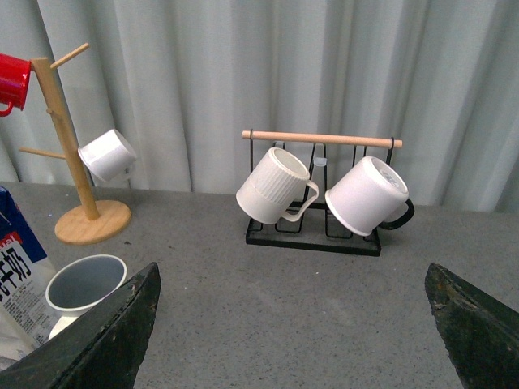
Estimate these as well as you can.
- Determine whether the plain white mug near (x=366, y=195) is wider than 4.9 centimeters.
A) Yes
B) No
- A)
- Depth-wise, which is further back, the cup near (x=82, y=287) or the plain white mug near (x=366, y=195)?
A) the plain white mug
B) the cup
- A)
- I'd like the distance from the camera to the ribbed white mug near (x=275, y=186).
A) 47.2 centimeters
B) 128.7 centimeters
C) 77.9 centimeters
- A)
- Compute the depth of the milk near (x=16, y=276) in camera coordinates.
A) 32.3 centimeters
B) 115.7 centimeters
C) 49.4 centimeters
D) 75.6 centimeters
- A)
